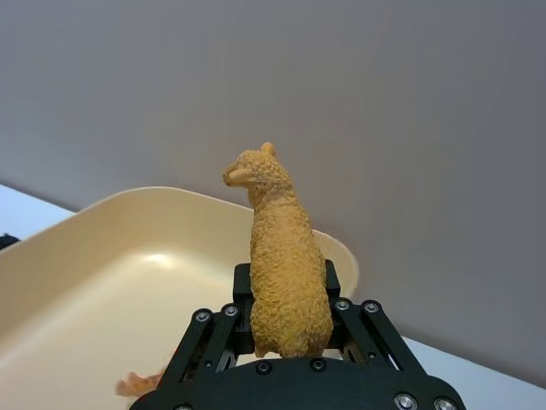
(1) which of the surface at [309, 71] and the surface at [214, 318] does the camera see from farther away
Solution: The surface at [309, 71]
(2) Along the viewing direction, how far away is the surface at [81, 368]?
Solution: Around 31.8 centimetres
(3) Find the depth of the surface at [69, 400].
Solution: Around 29.6 centimetres
